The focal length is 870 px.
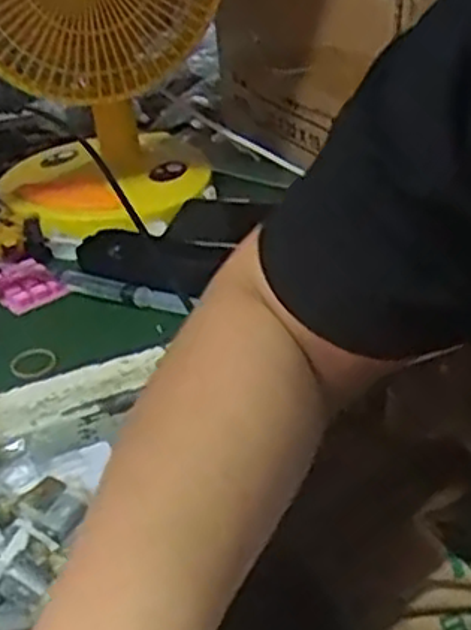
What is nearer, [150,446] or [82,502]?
[150,446]

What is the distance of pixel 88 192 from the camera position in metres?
0.75

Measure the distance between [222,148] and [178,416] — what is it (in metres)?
0.58

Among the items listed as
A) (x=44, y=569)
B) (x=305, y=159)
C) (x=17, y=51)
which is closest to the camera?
(x=44, y=569)

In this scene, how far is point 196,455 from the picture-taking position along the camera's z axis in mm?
335

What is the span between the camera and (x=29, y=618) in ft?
1.30

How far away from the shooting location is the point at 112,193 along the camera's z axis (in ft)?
2.44

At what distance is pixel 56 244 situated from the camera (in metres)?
0.71

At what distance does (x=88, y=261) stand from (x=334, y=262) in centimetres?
36.6

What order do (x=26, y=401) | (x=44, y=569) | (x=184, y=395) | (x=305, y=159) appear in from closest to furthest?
(x=184, y=395) < (x=44, y=569) < (x=26, y=401) < (x=305, y=159)

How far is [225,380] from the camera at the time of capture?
1.193ft

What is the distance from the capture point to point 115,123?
0.75 metres

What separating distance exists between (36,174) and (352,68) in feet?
1.03

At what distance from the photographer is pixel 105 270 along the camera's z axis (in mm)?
677

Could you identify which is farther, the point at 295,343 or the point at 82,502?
the point at 82,502

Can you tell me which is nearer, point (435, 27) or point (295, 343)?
point (435, 27)

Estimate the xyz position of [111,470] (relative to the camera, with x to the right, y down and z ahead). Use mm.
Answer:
(-47, 59, 335)

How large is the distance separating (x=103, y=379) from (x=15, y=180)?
334 mm

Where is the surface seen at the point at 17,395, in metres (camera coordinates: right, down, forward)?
(-0.134, 0.049, 0.539)

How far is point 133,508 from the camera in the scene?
313 mm

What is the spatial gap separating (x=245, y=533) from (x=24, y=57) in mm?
477

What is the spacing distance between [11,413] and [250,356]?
0.22 m

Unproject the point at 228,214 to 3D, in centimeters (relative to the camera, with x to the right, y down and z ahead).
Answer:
(-0.6, -8.7, 75.3)
